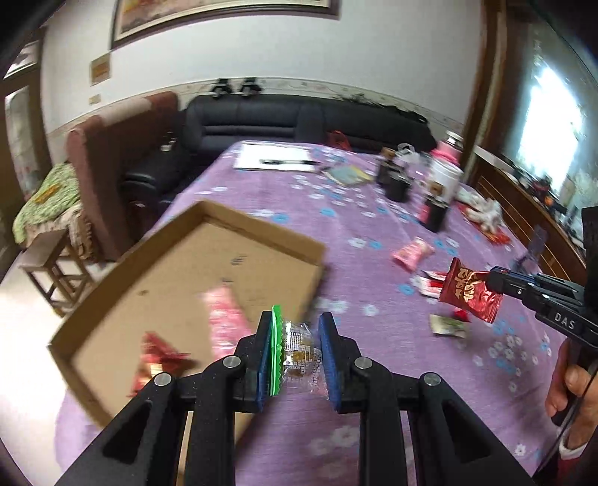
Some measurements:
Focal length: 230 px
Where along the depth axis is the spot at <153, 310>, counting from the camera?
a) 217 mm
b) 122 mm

a

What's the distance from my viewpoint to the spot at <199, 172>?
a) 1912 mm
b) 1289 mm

b

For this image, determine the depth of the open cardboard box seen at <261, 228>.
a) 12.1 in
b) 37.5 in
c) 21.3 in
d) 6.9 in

a

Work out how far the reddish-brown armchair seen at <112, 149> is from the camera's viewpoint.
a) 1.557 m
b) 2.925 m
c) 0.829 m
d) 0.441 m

c

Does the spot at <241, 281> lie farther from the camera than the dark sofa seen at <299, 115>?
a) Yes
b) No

b

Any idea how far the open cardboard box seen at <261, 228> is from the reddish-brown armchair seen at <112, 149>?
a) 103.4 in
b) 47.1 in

b

